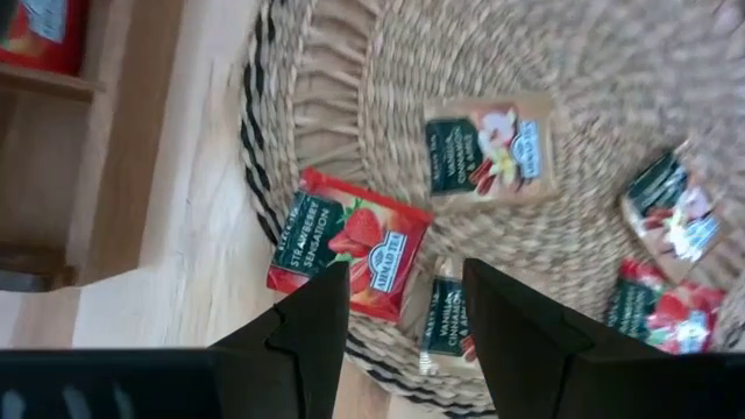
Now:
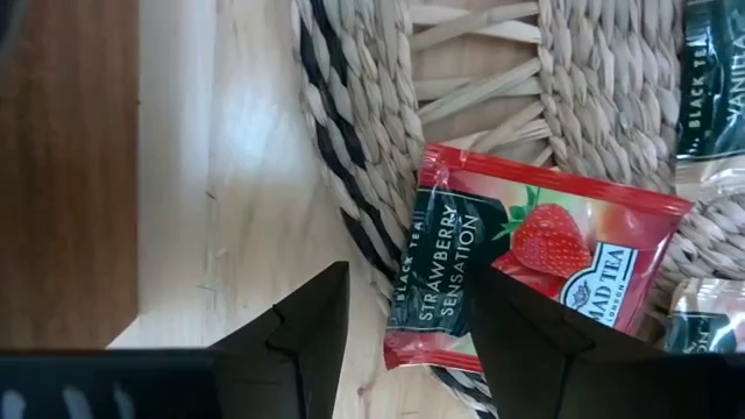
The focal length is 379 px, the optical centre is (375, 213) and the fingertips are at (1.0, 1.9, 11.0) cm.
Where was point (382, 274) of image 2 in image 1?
[274, 244]
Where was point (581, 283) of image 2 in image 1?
[379, 251]
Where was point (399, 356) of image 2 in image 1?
[275, 283]
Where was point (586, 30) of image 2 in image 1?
[380, 130]
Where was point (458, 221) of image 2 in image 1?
[317, 212]
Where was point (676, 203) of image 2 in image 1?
[427, 213]
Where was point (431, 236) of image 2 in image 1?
[302, 218]
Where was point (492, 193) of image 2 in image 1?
[337, 199]
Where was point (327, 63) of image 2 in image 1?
[253, 139]
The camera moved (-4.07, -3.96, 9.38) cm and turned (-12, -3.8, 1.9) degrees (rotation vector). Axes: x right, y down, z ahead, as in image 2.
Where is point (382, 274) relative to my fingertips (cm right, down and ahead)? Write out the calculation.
In image 1: (274, 244)
Lens distortion: small
Without the rotation = (274, 244) rotated by (12, 3.8, -1.9) degrees = (300, 167)
Shift in y = 167 - 274 = -107 px
Pixels from centre = 167 - 213 = -46 px
Depth = (focal length × move down - pixels from centre × move ahead) / shift = (379 × (-3.96) - (-46) × 9.38) / (-107) = (-1500.84 - (-431.48)) / (-107) = -1069.36 / (-107) = 10.0 cm
Right of the camera = (x - centre x) × depth / focal length = (382 - 375) × 10.0 / 379 = 0.2 cm
Down from the camera = (y - centre y) × depth / focal length = (274 - 213) × 10.0 / 379 = 1.6 cm
Offset = (right, down, depth) - fingertips = (0.2, 1.6, 10.0) - (1.0, 1.9, 11.0) = (-0.8, -0.3, -1.0) cm
Between the fingers? yes
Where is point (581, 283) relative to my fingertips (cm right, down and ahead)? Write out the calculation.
In image 1: (379, 251)
Lens distortion: small
Without the rotation = (379, 251) rotated by (12, 3.8, -1.9) degrees = (404, 171)
Shift in x = 404 - 581 = -177 px
Pixels from centre = 404 - 375 = 29 px
Depth = (focal length × move right - pixels from centre × move ahead) / shift = (379 × (-4.07) - 29 × 9.38) / (-177) = (-1542.53 - 272.02) / (-177) = -1814.55 / (-177) = 10.3 cm
Right of the camera = (x - centre x) × depth / focal length = (581 - 375) × 10.3 / 379 = 5.6 cm
Down from the camera = (y - centre y) × depth / focal length = (283 - 213) × 10.3 / 379 = 1.9 cm
Offset = (right, down, depth) - fingertips = (5.6, 1.9, 10.3) - (1.0, 1.9, 11.0) = (4.6, 0.0, -0.7) cm
Between the fingers? maybe
